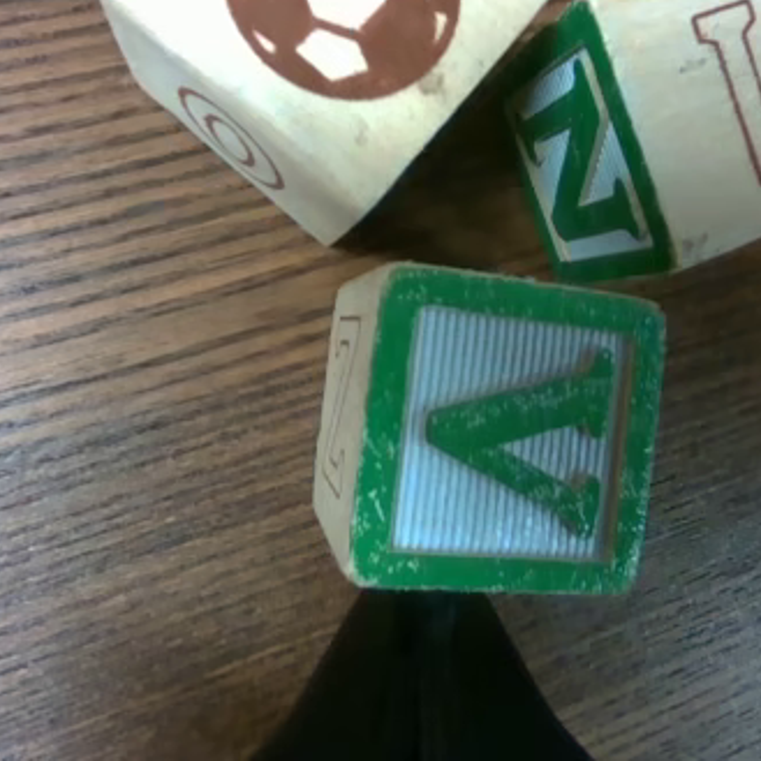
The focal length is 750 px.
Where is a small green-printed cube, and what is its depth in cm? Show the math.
Location: (493, 371)
Edges: (470, 588), (504, 278)
Apparent size = sqrt((504 - 470)^2 + (588 - 278)^2) = 312 px
Real size: about 3.0 cm
Distance from the camera = focal length * real size / apparent size = 750 * 3.0 / 312 = 7.2 cm
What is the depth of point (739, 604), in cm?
11.4
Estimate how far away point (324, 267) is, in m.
0.10
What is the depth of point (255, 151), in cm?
7.6
